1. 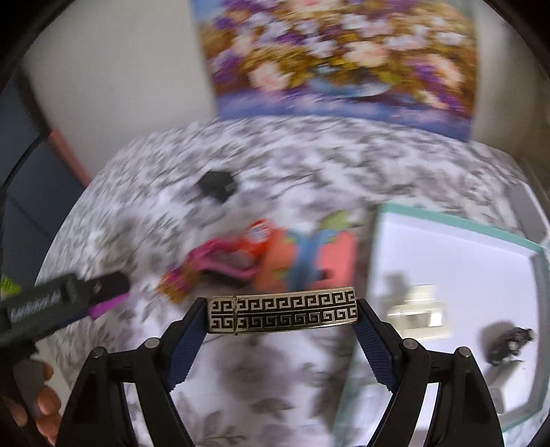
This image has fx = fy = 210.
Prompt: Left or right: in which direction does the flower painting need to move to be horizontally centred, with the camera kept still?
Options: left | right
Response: left

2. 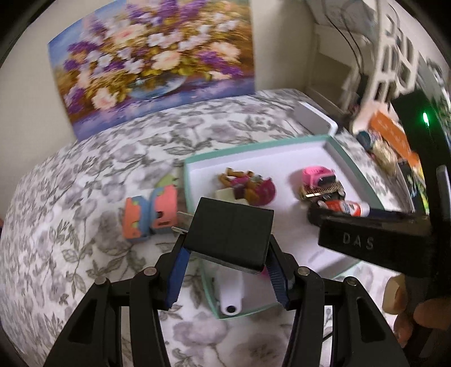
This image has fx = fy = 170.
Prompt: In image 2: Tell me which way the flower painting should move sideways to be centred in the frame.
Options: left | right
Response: right

